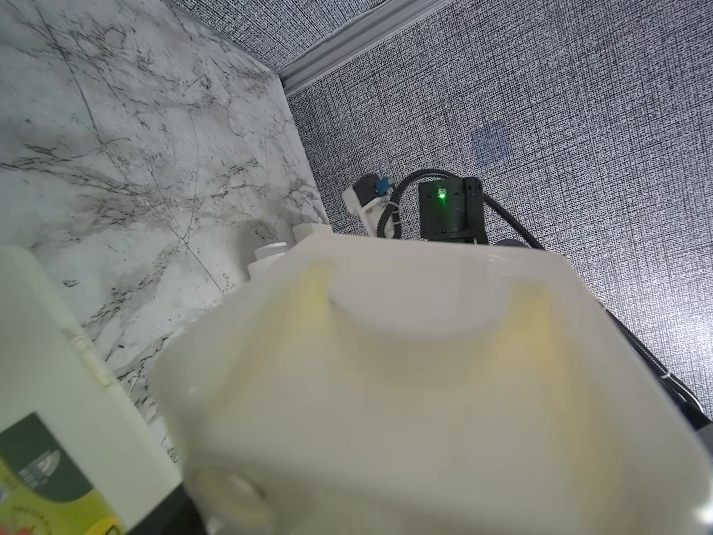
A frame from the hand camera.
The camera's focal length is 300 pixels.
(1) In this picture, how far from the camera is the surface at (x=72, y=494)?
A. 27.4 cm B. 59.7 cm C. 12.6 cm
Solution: C
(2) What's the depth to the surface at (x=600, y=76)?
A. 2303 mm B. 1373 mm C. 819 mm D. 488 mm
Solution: D
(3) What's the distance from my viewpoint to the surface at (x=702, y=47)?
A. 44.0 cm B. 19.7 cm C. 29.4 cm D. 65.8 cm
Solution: A
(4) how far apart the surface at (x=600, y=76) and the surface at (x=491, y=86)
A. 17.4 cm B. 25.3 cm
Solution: A
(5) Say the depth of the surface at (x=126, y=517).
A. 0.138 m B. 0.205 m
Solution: A
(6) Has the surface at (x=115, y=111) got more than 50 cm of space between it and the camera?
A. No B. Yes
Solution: A
